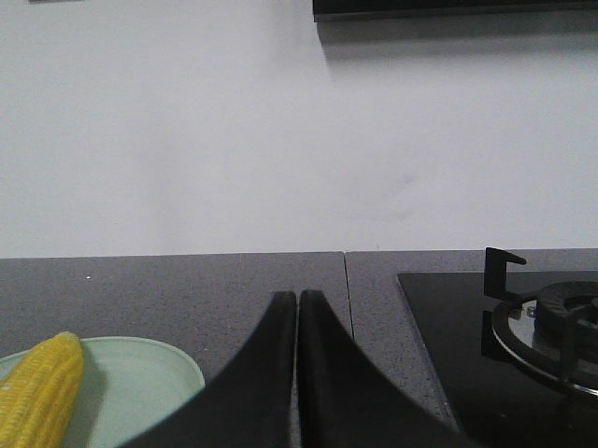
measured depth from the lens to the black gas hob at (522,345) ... 36 centimetres.
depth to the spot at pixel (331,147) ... 63 centimetres.
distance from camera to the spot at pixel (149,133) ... 64 centimetres.
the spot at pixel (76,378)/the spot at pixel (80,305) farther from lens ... The spot at pixel (80,305).
